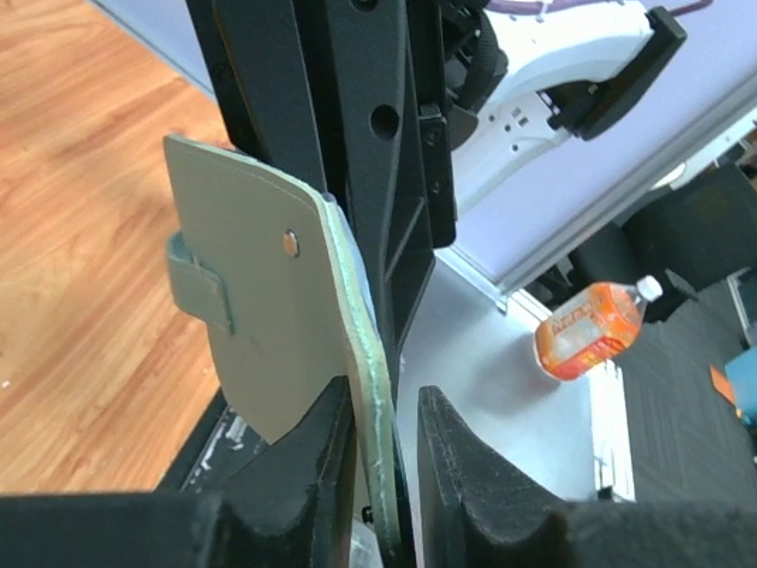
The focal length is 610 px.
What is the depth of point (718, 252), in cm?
235.6
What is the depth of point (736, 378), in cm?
374.2
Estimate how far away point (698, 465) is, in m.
2.896
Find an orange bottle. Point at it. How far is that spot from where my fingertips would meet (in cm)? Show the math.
Where the fingertips would meet: at (391, 384), depth ≈ 14.9 cm
Orange bottle: at (589, 330), depth ≈ 87.2 cm
Ahead = object depth − fingertip depth = 87.2 − 14.9 = 72.3 cm
Right of the fingertips ≈ 27.9 cm
Down from the fingertips ≈ 1.4 cm
Distance = √(ahead² + right² + down²) = √(72.3² + 27.9² + 1.4²) = 77.5 cm
